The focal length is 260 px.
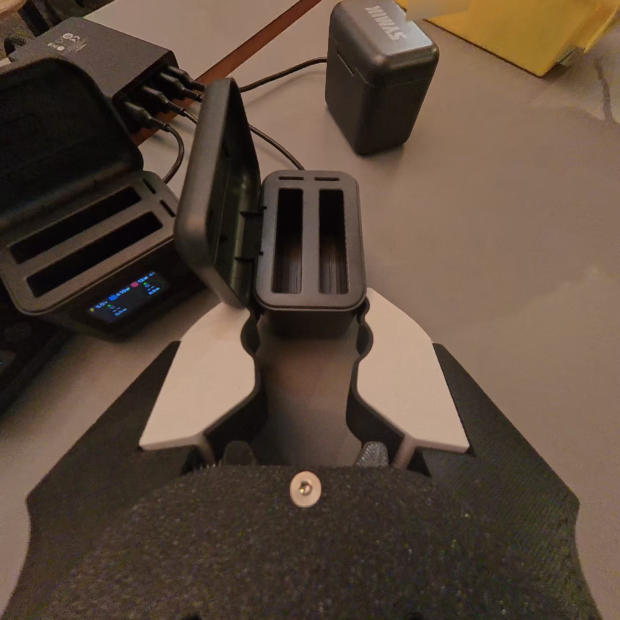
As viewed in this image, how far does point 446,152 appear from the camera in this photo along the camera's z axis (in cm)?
20.8

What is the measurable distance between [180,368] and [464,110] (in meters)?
0.298

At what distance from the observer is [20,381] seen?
0.128 meters

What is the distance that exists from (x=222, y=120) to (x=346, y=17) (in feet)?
0.515

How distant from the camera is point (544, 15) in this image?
0.710 feet

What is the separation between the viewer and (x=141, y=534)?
0.141ft

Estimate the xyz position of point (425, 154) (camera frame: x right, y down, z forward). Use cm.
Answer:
(9.2, -12.4, 20.7)

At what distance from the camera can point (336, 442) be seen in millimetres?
132

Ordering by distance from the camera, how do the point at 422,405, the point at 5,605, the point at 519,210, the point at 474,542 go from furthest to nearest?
the point at 519,210
the point at 5,605
the point at 422,405
the point at 474,542

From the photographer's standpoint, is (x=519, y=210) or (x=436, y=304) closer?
(x=436, y=304)

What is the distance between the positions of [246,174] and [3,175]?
0.320ft

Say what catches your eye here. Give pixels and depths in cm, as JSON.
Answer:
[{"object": "black power hub", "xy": [97, 57], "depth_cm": 19.7}, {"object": "closed charger", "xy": [379, 77], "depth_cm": 15.4}, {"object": "grey table", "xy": [486, 268], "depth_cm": 17.1}, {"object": "large open charger", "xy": [90, 241], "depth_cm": 11.3}, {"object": "smaller open charger", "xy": [310, 241], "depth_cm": 11.4}]

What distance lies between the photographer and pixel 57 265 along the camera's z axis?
0.110 meters

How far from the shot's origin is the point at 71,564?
0.139ft

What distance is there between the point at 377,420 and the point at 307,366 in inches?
3.19

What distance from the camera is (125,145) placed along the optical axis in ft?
0.407

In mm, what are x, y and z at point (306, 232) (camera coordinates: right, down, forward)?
(-2, -35, 116)

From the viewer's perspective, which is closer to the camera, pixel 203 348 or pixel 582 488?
pixel 203 348
